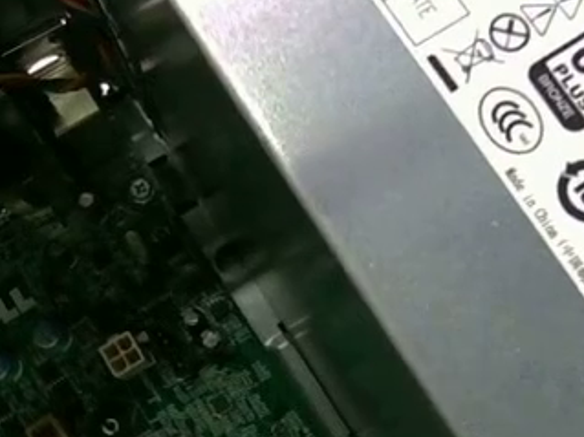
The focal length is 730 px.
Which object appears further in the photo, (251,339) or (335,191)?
(251,339)

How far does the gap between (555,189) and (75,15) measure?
149 millimetres

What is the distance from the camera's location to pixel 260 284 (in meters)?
0.223

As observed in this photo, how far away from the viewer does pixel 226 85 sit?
3.17 inches

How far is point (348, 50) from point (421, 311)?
2.9 cm

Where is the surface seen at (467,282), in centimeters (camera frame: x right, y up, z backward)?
(1.8, -0.7, -7.4)

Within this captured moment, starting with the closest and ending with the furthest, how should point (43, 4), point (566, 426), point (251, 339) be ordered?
point (566, 426) < point (43, 4) < point (251, 339)

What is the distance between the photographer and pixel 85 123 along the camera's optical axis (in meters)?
0.204

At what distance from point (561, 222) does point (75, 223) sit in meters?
0.173

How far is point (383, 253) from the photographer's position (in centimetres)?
7.5

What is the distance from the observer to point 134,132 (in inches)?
9.09

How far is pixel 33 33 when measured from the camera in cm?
19.4

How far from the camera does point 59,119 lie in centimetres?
20.1

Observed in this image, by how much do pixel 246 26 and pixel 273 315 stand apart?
15.0cm

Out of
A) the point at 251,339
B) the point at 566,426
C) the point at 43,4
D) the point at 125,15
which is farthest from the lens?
the point at 251,339

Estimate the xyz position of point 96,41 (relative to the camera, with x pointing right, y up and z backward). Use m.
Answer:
(-0.050, 0.045, -0.194)

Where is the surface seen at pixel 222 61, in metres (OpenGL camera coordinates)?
(-0.007, 0.017, -0.081)

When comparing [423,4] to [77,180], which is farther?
[77,180]

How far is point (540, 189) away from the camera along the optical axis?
0.077 meters

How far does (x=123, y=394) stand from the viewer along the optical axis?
0.208 meters

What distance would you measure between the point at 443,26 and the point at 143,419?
159 millimetres

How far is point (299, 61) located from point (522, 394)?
0.138 feet

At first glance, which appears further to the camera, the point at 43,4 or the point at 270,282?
the point at 270,282
